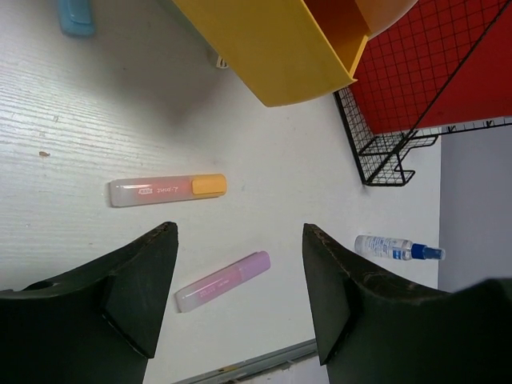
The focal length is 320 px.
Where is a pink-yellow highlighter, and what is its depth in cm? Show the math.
Position in the image: (216, 284)
Endpoints: (218, 271), (228, 291)
Apparent size = √((228 − 218)² + (291 − 271)²) = 22 px
True size ≈ 2.4 cm
Distance from the camera = focal length × true size ÷ apparent size = 320 × 2.4 ÷ 22 = 34.9 cm
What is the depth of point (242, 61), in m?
0.224
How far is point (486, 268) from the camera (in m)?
0.747
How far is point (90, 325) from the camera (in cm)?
7.1
